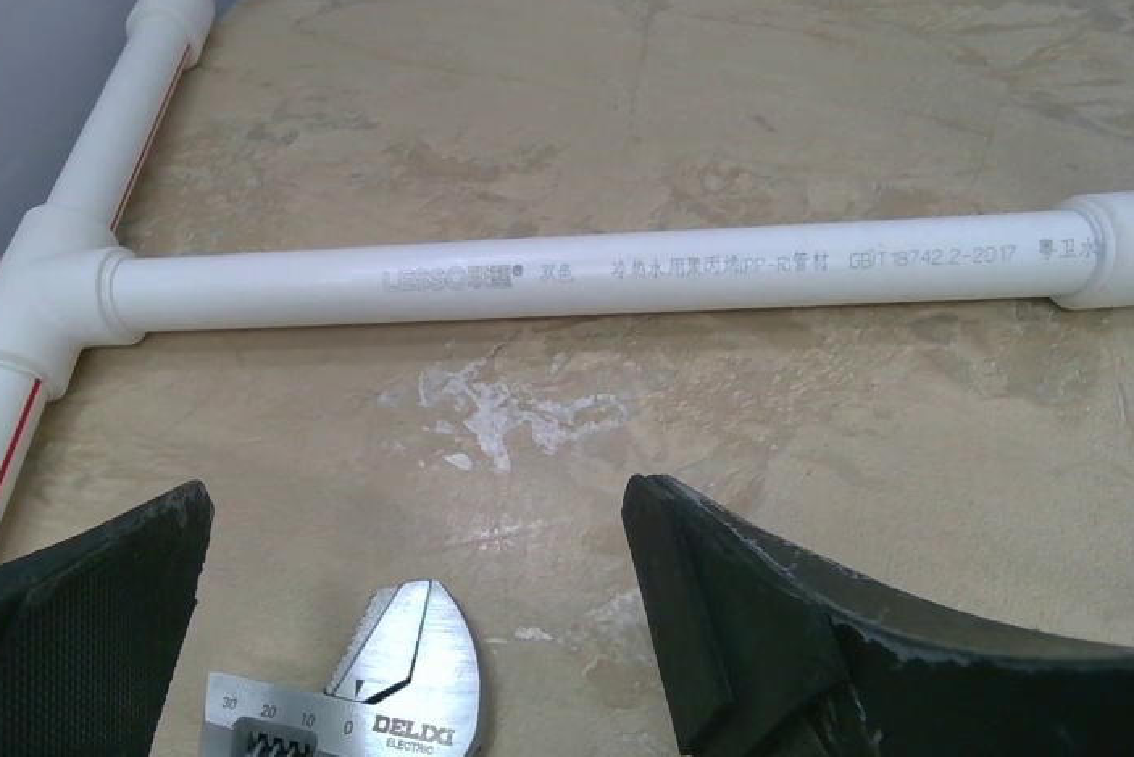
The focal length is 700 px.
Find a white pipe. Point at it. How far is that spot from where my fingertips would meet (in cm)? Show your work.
Where the fingertips would meet: at (429, 488), depth ≈ 14.8 cm
White pipe: at (1008, 255), depth ≈ 19.6 cm
Forward = object depth - fingertip depth = 19.6 - 14.8 = 4.8 cm
Right of the fingertips ≈ 16.3 cm
Down from the fingertips ≈ -5.8 cm
Distance = sqrt(forward^2 + right^2 + down^2) = sqrt(4.8^2 + 16.3^2 + (-5.8)^2) = 18.0 cm
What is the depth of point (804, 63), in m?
0.29
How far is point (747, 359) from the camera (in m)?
0.22
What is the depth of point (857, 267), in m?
0.20
